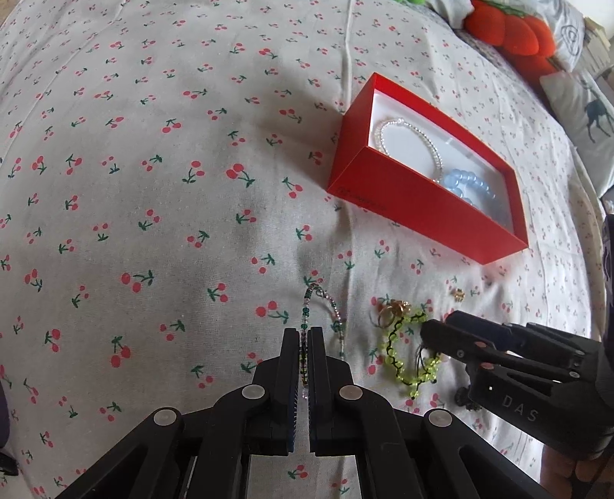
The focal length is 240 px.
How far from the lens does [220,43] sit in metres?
0.211

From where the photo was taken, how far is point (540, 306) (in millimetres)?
270

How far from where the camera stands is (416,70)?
308 millimetres

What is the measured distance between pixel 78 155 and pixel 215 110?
0.116 m

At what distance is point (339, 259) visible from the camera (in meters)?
0.195

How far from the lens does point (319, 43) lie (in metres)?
0.259

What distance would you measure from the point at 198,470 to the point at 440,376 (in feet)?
0.687

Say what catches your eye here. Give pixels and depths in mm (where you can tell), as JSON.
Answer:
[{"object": "yellow-green bead bracelet", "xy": [406, 346]}, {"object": "thin green bead bracelet", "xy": [322, 307]}, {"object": "red box", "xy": [418, 207], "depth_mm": 202}]

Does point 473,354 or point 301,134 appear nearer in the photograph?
point 473,354

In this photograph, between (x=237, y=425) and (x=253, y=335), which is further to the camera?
(x=253, y=335)

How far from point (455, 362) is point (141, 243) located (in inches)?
10.19

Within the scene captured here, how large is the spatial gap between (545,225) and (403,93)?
34.7 cm

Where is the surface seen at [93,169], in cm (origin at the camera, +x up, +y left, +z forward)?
(6.2, 15.1, 14.6)

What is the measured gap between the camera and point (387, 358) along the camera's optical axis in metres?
0.186

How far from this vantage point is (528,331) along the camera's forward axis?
0.144 metres

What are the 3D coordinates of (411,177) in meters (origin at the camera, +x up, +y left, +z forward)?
(0.055, -0.072, 0.177)

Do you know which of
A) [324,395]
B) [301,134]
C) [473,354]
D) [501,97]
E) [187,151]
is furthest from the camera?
[501,97]

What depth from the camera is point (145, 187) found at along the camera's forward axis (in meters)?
0.157
